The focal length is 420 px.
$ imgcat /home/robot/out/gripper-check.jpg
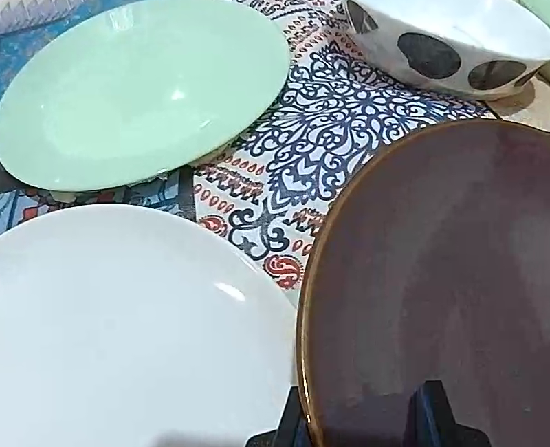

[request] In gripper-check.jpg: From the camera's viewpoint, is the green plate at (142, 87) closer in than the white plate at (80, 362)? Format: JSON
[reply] {"result": false}
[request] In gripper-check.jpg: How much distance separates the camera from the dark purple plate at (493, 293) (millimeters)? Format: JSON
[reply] {"result_mm": 137}
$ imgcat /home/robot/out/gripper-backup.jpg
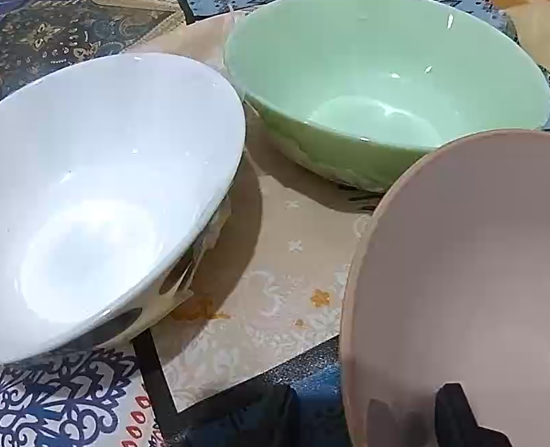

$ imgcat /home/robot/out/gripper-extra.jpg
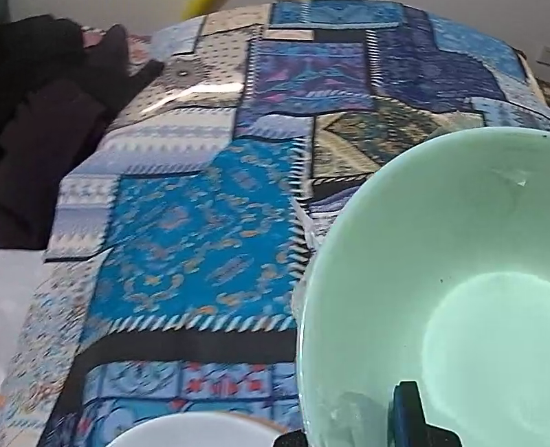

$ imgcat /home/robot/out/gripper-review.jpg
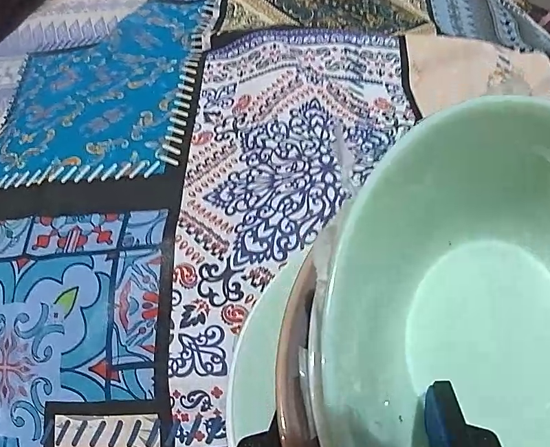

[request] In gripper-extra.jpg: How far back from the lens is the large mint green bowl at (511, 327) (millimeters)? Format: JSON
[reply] {"result_mm": 128}
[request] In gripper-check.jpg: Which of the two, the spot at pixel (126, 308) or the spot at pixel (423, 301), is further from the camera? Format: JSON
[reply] {"result": "spot at pixel (126, 308)"}
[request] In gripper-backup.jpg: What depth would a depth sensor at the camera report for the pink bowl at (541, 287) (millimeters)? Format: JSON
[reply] {"result_mm": 130}
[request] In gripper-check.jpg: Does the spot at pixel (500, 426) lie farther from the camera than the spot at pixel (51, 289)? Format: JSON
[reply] {"result": false}
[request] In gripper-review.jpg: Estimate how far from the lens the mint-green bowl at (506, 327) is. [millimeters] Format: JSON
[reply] {"result_mm": 126}
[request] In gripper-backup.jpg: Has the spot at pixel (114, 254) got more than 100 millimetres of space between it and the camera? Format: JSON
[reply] {"result": true}
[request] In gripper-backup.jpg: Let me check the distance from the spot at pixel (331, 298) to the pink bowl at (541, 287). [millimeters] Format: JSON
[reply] {"result_mm": 78}
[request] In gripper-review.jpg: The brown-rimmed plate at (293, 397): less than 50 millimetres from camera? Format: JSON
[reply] {"result": false}
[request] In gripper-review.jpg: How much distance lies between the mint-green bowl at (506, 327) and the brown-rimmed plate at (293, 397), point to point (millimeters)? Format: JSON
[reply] {"result_mm": 86}
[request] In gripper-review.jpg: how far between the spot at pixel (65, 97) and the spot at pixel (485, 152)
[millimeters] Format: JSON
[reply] {"result_mm": 333}
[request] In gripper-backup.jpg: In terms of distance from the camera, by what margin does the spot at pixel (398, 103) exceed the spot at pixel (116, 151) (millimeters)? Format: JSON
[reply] {"result_mm": 34}
